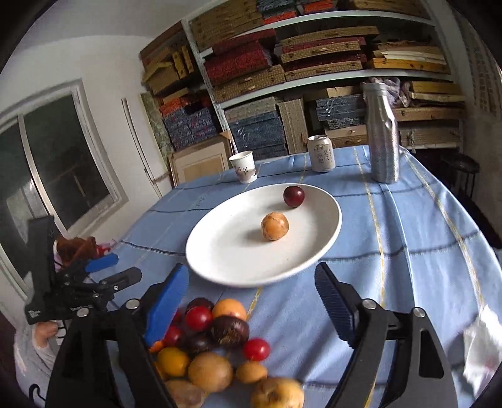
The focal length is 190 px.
Q1. the yellow-brown fruit @ column 274, row 231 how wide
a) 2.5 inches
b) 1.7 inches
A1. b)

Q2. Checking: how far is the white plate from my camera right now?
a) 12.5 inches
b) 6.6 inches
A2. a)

Q3. Grasp planning: width of the dark red fruit @ column 293, row 196?
a) 1.5 inches
b) 0.7 inches
A3. a)

Q4. How far from the camera would you say the paper cup is?
a) 21.1 inches
b) 39.7 inches
A4. a)

Q5. Give an estimate of the distance between the metal bottle @ column 382, row 132 and the drink can @ column 320, row 153.
a) 10.0 inches
b) 6.8 inches
c) 14.7 inches
A5. b)

Q6. which of the dark red fruit @ column 293, row 196 and the yellow-brown fruit @ column 274, row 231 does the camera see from farther away
a) the yellow-brown fruit
b) the dark red fruit
A6. b)

